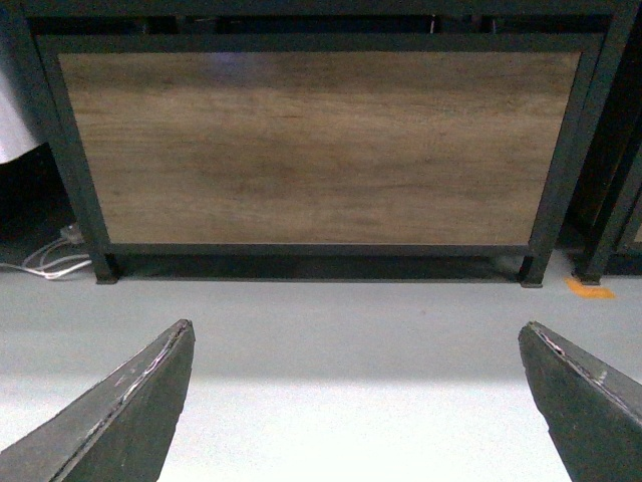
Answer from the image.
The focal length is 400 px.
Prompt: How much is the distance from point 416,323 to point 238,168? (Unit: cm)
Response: ~50.5cm.

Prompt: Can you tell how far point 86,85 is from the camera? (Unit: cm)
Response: ~73.0cm.

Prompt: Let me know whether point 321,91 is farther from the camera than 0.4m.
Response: Yep.

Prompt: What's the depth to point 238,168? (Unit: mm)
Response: ~811mm.

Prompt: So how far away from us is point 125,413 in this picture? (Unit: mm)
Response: ~71mm.

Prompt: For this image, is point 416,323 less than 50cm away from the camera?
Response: Nope.

